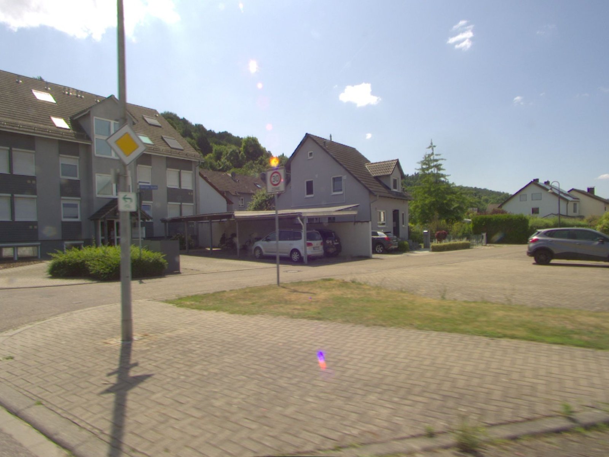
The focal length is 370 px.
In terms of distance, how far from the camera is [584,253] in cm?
1578

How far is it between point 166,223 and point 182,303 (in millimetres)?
19702

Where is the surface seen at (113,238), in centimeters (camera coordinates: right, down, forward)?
(-1338, 69, 2576)

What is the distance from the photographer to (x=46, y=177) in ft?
74.8

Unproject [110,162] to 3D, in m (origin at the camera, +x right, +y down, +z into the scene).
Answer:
(-13.37, -4.41, 25.41)

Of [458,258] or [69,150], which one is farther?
[69,150]

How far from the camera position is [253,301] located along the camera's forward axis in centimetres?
769

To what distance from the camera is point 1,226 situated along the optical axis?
2088 centimetres

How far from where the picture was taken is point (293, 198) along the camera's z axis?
106ft

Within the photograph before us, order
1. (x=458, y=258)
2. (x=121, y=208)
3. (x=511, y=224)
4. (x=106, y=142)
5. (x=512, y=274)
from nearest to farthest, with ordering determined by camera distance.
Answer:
(x=106, y=142) → (x=512, y=274) → (x=458, y=258) → (x=121, y=208) → (x=511, y=224)

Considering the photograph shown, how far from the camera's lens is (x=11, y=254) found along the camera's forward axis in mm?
21312

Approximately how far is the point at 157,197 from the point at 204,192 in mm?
6485

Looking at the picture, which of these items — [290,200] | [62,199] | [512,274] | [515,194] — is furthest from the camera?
[515,194]

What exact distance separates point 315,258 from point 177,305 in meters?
13.0

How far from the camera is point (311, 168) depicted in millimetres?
31035

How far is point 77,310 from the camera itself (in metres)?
7.55

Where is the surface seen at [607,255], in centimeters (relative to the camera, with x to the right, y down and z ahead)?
(1211, 106, 1533)

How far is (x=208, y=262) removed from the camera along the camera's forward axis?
18.8 metres

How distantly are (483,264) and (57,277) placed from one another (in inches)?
677

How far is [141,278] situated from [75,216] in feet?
48.8

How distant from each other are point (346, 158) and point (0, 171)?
23.6 m

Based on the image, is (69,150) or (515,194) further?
(515,194)

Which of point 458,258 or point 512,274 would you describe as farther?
point 458,258
